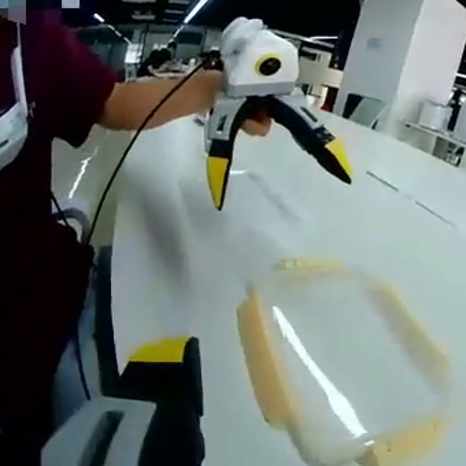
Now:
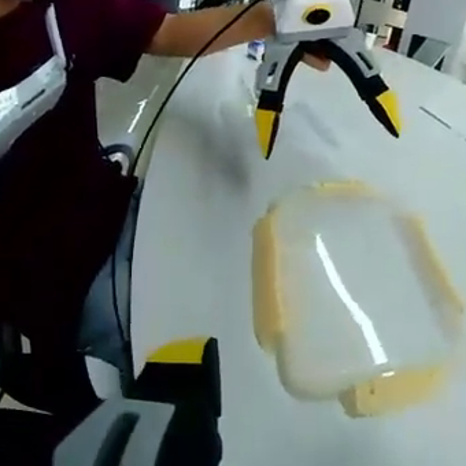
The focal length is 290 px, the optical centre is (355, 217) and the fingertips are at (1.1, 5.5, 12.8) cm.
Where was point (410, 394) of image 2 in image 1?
[420, 448]
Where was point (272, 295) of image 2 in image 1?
[271, 373]
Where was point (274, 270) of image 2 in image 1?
[268, 350]
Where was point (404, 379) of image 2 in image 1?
[413, 434]
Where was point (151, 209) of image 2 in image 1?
[123, 287]
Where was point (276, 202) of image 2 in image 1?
[253, 283]
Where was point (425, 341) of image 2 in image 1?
[420, 401]
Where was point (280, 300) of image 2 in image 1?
[281, 378]
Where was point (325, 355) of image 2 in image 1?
[336, 422]
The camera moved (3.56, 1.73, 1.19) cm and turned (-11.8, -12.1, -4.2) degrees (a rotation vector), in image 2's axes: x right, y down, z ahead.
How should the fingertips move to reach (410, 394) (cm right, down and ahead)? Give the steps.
Same point in image 1: (420, 448)
Lens distortion: significant, but it mostly cancels in the depth
Corrected for the turn = (420, 448) rotated by (11.8, 12.1, 4.2) degrees = (461, 379)
Parallax in x = 461 - 410 = 51 px
Pixels from centre = 461 - 355 = 106 px
Depth = (focal length * move right - pixels from centre * move ahead) / parallax = (290 * 3.56 - 106 * 1.19) / 51 = (1032.4 - 126.14) / 51 = 906.26 / 51 = 17.8 cm
Right of the camera ~ 3.9 cm
Down from the camera ~ 12.8 cm
From the fingertips = (right, down, depth) - fingertips = (3.9, 12.8, 17.8) - (1.1, 5.5, 12.8) = (2.8, 7.3, 5.0) cm
Between the fingers? no
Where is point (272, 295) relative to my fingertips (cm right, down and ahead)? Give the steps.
Same point in image 1: (271, 373)
Lens distortion: too large to triangulate
Estimated depth ~ 20.0 cm
Right of the camera ~ -6.1 cm
Down from the camera ~ 5.7 cm
From the fingertips = (right, down, depth) - fingertips = (-6.1, 5.7, 20.0) - (1.1, 5.5, 12.8) = (-7.2, 0.2, 7.2) cm
Between the fingers? no
